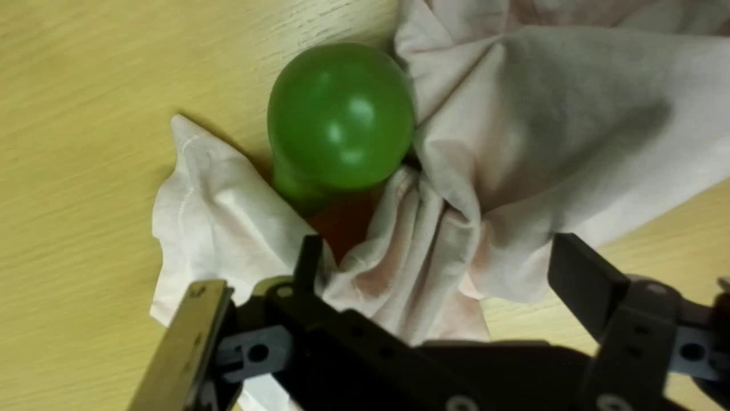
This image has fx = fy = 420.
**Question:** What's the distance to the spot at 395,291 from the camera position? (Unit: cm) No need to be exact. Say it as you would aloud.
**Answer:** nineteen centimetres

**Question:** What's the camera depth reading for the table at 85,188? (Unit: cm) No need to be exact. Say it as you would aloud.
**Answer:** twenty-six centimetres

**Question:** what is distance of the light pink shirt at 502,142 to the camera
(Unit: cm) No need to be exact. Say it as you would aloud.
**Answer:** nineteen centimetres

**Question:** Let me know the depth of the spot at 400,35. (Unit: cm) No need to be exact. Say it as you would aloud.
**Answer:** eighteen centimetres

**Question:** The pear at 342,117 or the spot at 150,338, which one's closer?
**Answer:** the pear at 342,117

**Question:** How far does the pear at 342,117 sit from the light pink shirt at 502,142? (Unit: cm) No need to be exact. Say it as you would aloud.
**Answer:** eight centimetres

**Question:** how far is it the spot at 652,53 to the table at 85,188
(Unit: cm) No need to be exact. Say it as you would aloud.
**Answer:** thirty centimetres

